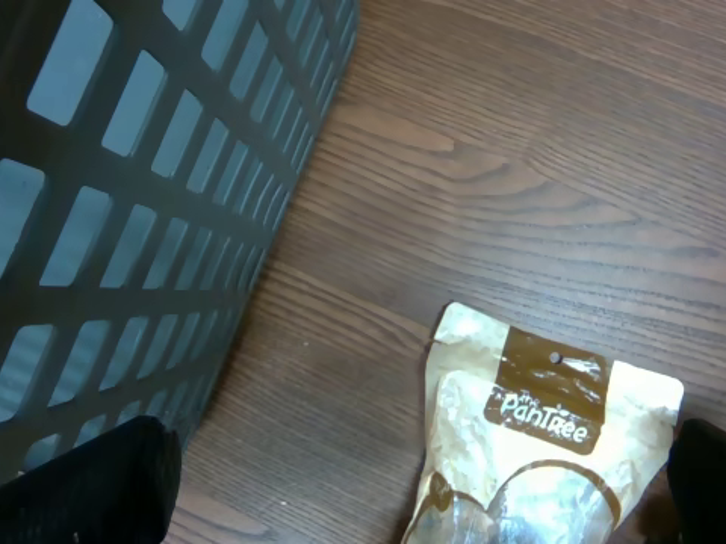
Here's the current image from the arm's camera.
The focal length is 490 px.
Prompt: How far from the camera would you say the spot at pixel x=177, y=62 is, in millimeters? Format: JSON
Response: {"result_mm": 141}

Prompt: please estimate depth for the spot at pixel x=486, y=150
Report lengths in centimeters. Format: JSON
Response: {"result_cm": 32.8}

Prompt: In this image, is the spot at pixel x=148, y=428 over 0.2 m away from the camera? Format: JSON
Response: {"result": false}

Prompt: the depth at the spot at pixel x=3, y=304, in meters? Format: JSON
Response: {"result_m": 0.117}

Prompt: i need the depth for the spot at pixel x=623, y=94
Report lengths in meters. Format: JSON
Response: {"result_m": 0.319}

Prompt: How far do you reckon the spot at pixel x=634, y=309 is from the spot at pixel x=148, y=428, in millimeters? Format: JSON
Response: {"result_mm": 305}

